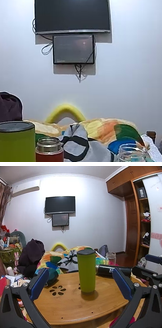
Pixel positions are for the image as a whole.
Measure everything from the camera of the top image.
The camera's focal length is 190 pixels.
Pixel (92, 59) sits one hundred eighty-five centimetres from the camera.
The z-distance from the camera to pixel (6, 15) is one hundred ninety-four centimetres.
Seen from the camera, pixel (12, 81) lies at a depth of one hundred ninety-seven centimetres.
The range from the camera to pixel (145, 47) is one hundred eighty-seven centimetres.
Pixel (69, 108) and pixel (124, 94) sit about fifty-eight centimetres from each other.
The range from the camera to pixel (100, 27) is one hundred eighty-three centimetres.
As the crow flies, pixel (100, 27) to pixel (92, 59) is thirty-four centimetres.
